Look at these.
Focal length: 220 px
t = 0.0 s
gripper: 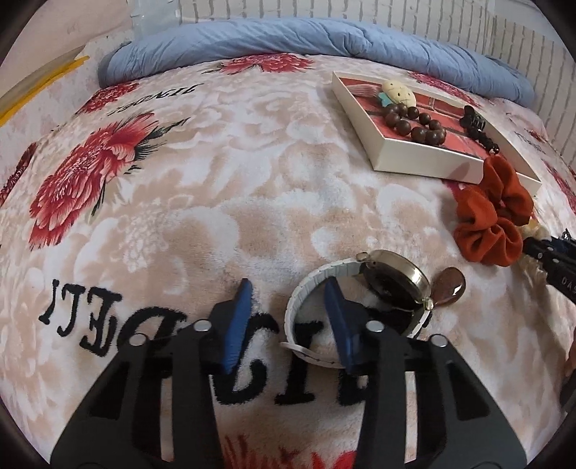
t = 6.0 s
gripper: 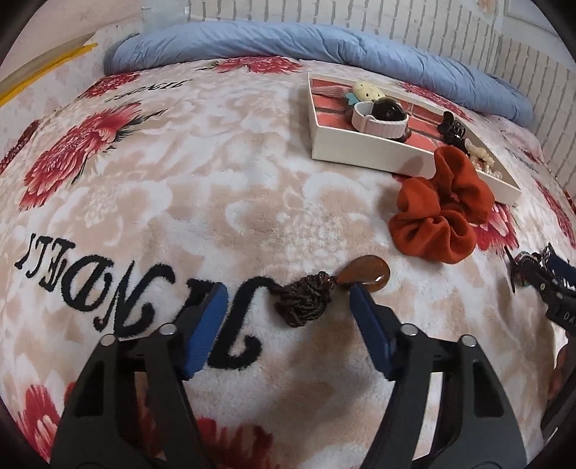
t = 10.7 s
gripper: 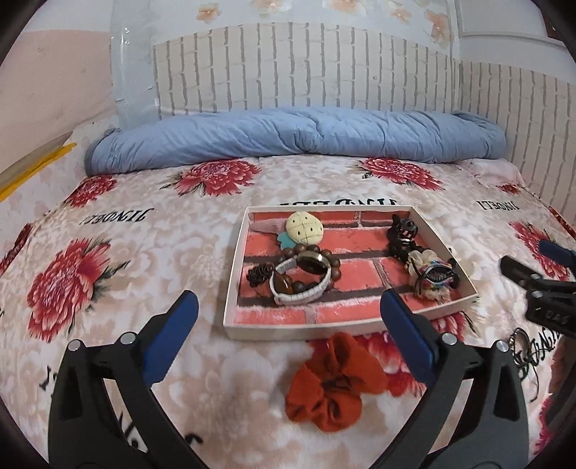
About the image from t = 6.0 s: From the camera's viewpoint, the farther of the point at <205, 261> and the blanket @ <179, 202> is the blanket @ <179, 202>.
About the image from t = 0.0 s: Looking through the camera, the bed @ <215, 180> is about 17 centimetres away.
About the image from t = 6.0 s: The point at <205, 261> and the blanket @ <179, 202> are 6 centimetres apart.
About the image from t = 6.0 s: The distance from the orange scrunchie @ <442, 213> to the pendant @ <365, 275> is 8 centimetres.
